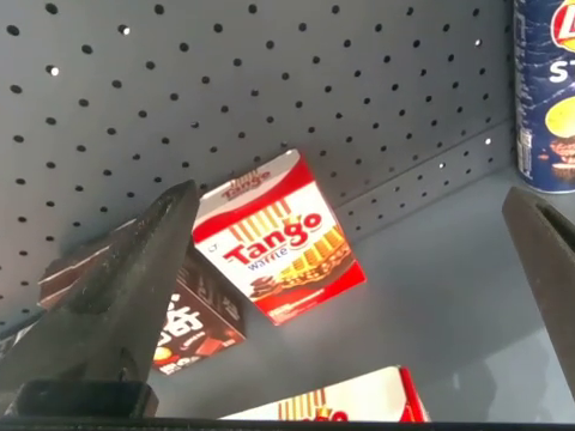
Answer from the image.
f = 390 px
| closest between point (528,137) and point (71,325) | Point (71,325) |
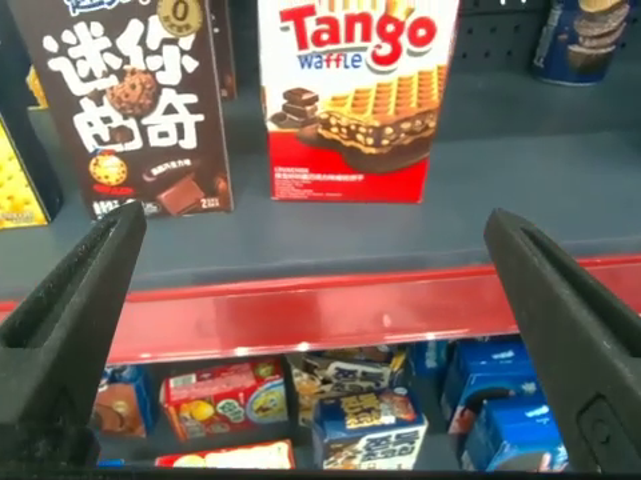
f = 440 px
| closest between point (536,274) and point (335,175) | Point (536,274) |
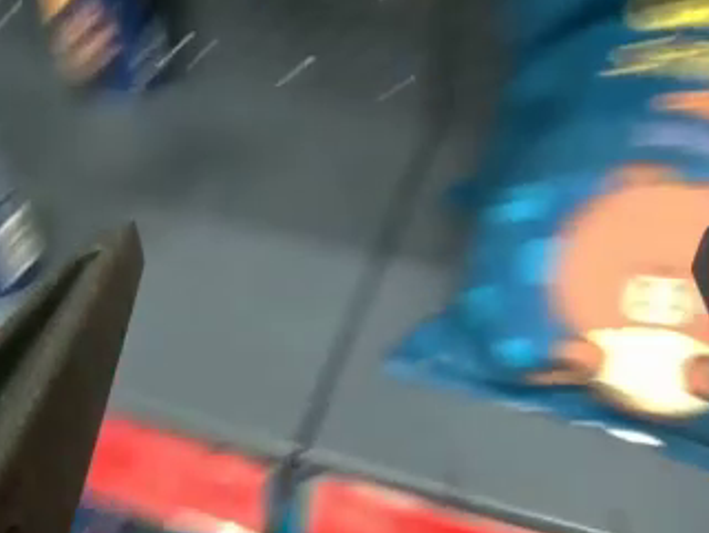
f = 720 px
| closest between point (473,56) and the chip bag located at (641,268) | The chip bag located at (641,268) |
